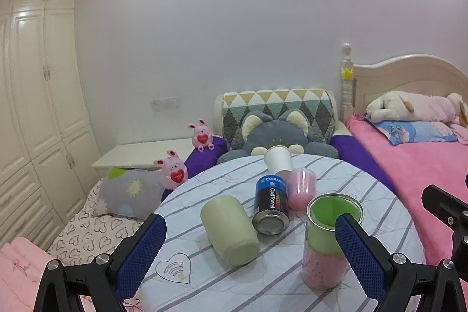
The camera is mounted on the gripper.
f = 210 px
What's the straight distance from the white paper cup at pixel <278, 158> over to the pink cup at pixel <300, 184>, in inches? 4.4 in.
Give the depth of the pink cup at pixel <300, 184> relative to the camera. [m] 0.386 m.
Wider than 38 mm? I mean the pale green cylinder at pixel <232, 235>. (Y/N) Y.
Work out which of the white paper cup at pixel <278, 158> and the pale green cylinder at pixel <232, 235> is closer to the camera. The pale green cylinder.
